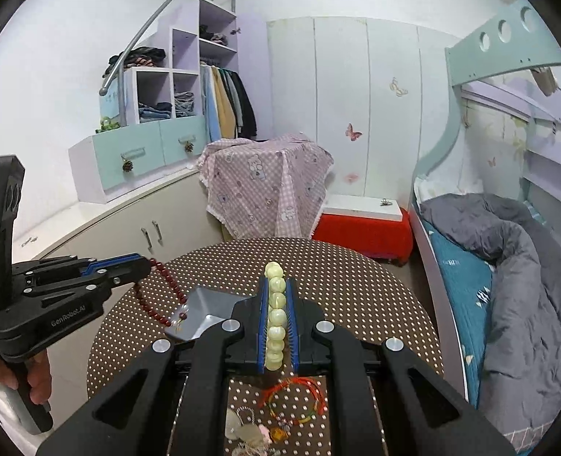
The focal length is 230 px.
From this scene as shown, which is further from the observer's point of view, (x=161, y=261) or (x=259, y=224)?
(x=259, y=224)

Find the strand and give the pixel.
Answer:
[159, 294]

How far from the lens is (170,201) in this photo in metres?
0.940

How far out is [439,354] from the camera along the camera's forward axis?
0.732 ft

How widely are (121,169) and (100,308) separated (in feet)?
2.972

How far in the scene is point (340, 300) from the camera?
34.8 cm

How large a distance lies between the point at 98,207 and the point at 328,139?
1499 millimetres

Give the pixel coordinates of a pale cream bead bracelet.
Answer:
[276,310]

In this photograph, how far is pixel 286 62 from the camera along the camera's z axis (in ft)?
4.424

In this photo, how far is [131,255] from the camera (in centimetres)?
16.1

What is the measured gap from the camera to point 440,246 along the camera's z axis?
0.918 meters

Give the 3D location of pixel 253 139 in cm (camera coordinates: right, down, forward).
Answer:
(-19.9, -66.0, 158.1)

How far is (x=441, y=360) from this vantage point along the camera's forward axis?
213 mm

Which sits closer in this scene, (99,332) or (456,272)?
(99,332)

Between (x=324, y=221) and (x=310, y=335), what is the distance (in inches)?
56.22

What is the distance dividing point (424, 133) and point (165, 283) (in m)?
1.727

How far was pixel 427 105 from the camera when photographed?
46.08 inches

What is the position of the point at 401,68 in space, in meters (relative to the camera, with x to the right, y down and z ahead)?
(0.858, -1.113, 1.112)

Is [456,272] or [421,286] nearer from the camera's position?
[456,272]
